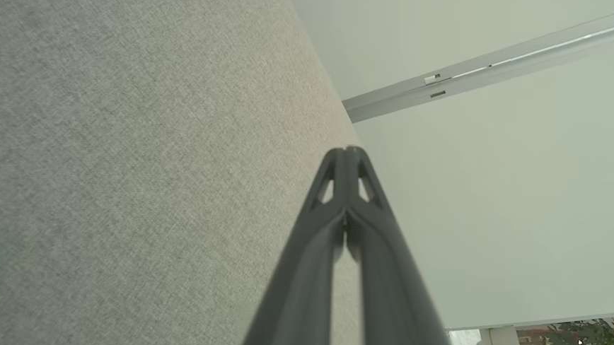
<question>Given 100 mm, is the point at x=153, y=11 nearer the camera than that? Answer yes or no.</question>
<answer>no</answer>
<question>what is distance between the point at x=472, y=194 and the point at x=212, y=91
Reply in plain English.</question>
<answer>approx 848 mm</answer>
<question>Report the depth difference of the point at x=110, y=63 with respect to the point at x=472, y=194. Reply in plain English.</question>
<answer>Just about -730 mm.</answer>
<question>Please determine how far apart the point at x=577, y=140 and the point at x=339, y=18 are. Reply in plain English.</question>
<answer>592 mm</answer>
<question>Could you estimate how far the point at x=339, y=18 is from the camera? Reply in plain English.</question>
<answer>Maybe 704 mm.</answer>
